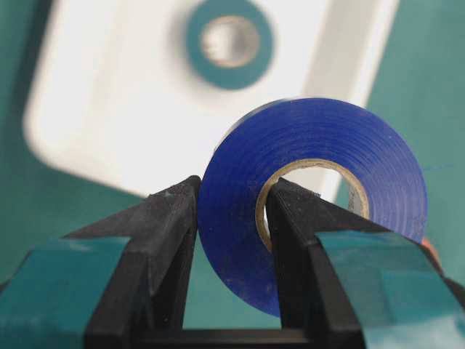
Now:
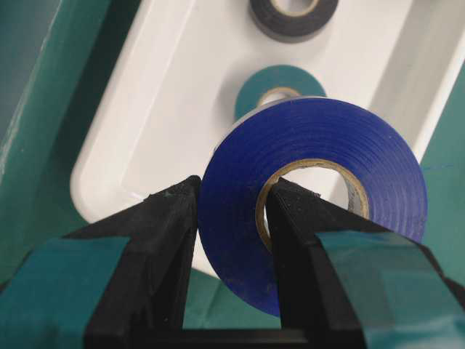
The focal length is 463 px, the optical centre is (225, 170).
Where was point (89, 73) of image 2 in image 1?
[37, 19]
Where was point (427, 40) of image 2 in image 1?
out of view
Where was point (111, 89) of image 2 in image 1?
[55, 28]
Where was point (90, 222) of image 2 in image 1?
[46, 164]
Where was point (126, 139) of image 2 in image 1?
[80, 83]
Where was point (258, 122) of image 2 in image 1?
moved
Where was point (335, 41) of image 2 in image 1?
out of view
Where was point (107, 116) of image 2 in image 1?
[53, 56]
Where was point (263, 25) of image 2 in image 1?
out of view
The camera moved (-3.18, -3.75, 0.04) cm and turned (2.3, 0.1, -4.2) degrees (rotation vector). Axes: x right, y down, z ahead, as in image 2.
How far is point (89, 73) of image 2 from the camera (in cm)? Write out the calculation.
Match in image 1: (37, 19)
Lens distortion: small
Corrected for the turn = (37, 19) rotated by (-2.3, -0.1, 4.2) degrees = (49, 26)
Disparity in y = 26 − 73 = -47 px
Pixels from centre = 26 − 170 = -144 px
Depth = (focal length × move down − pixels from centre × move ahead) / disparity = (463 × (-3.75) − (-144) × 0.04) / (-47) = (-1736.25 − (-5.76)) / (-47) = -1730.49 / (-47) = 36.8 cm
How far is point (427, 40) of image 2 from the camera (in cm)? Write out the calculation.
Match in image 1: out of view, so can't triangulate
Depth ≈ 35.5 cm
